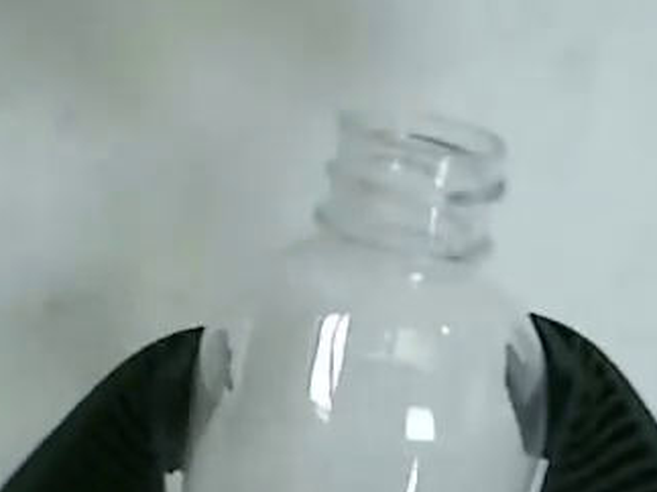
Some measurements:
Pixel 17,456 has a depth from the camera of 7.6in.
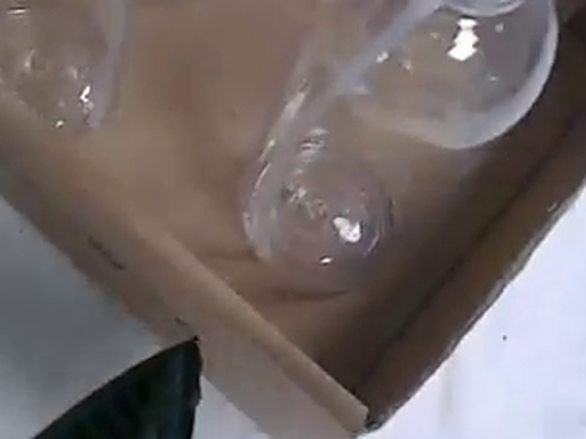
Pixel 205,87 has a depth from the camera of 9.4in.
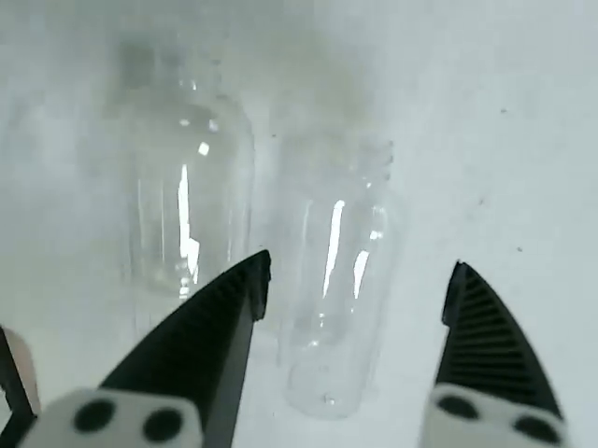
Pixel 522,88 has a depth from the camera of 6.4in.
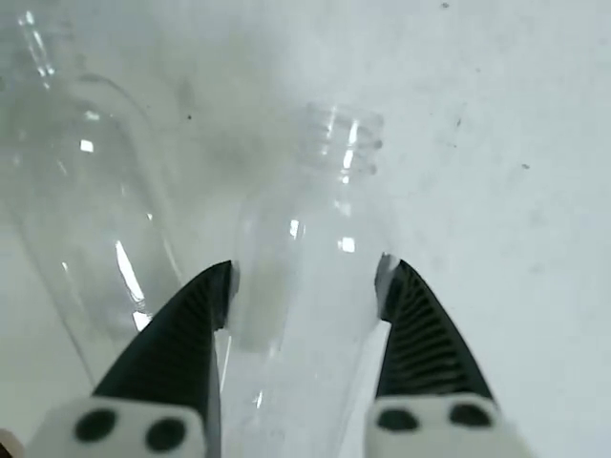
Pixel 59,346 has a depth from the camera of 6.1in.
